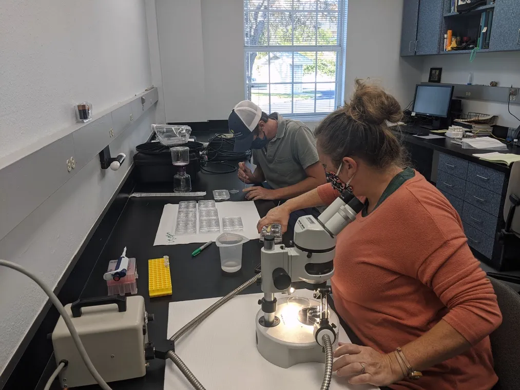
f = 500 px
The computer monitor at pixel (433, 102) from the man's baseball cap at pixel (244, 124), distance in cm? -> 213 centimeters
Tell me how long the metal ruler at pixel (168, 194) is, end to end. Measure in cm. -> 34 centimeters
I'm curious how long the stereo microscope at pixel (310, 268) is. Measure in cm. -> 45 centimeters
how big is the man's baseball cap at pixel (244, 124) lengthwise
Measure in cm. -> 24 centimeters
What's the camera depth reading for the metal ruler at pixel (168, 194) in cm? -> 225 centimeters
